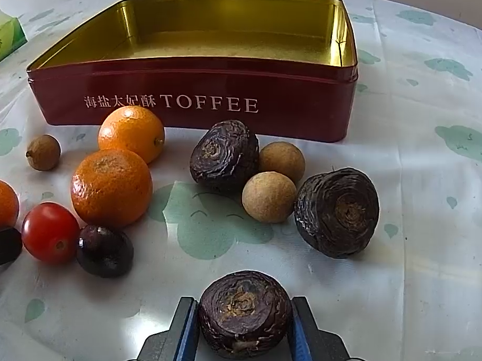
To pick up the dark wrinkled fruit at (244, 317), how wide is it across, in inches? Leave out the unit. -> 1.3
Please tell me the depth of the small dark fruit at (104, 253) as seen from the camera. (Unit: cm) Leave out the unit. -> 13.1
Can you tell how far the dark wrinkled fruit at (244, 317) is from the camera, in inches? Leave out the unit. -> 4.2
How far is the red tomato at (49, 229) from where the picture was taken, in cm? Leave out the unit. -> 13.1
